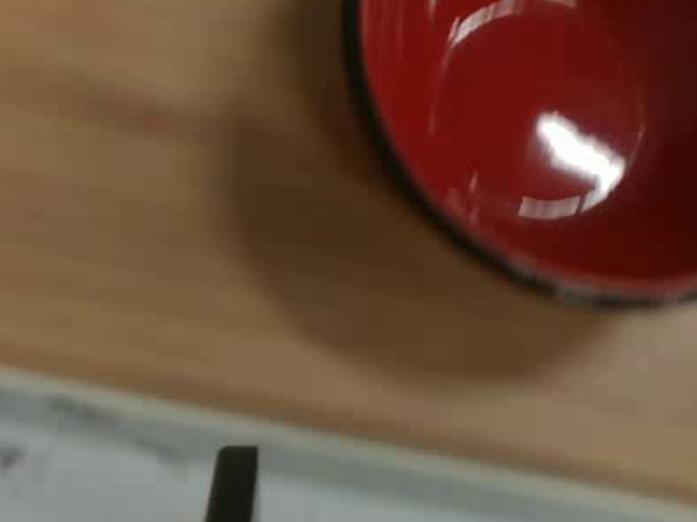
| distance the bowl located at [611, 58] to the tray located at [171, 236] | 16 cm. |
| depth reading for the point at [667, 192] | 35 cm. |
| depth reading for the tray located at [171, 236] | 33 cm. |
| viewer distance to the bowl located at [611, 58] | 36 cm. |
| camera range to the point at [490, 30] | 36 cm. |
